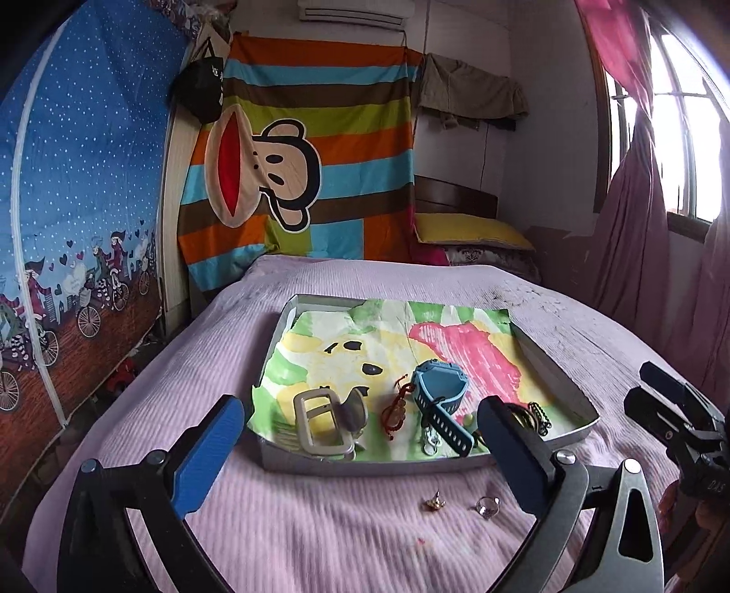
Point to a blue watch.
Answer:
(440,392)

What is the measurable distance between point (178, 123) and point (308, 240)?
94.1cm

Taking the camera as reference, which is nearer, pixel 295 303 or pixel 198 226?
pixel 295 303

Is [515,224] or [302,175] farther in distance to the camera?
[515,224]

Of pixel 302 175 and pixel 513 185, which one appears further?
pixel 513 185

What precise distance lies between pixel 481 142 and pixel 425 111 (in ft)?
1.481

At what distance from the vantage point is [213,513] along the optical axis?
11.7 cm

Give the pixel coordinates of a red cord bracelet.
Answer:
(397, 408)

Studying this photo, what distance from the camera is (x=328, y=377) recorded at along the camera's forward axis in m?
0.282

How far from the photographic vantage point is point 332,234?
1.478m

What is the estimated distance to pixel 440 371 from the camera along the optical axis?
25.4 cm

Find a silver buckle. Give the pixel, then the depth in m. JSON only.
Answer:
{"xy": [319, 424], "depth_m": 0.220}

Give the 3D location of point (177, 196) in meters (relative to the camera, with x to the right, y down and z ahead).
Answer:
(-0.888, -0.591, 1.057)

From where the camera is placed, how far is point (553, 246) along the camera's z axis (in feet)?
4.064

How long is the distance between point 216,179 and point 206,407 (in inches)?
53.32

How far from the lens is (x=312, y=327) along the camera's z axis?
354 mm

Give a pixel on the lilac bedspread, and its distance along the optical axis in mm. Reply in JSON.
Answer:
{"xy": [319, 538], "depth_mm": 128}

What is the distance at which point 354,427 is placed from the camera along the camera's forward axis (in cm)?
19.0

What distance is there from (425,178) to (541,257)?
0.879 metres

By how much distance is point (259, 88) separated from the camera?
45.62 inches

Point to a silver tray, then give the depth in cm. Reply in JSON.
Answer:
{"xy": [570, 397], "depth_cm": 27.3}

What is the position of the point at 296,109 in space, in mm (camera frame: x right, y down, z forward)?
(-379, -1235, 1295)

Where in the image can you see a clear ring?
(487, 504)
